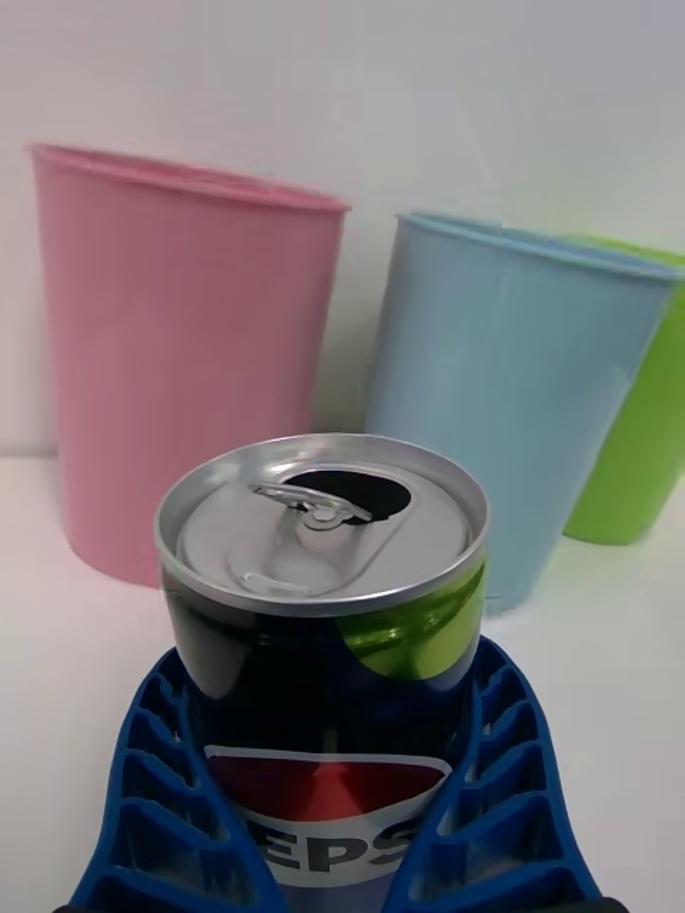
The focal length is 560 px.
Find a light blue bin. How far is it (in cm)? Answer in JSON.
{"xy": [524, 365], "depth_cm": 28.0}
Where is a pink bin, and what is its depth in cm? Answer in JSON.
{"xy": [167, 321], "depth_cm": 26.3}
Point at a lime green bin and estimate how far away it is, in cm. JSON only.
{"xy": [645, 451], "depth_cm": 42.3}
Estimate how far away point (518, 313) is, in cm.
26.9
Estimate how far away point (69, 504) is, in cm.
33.8
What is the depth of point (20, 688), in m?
0.273
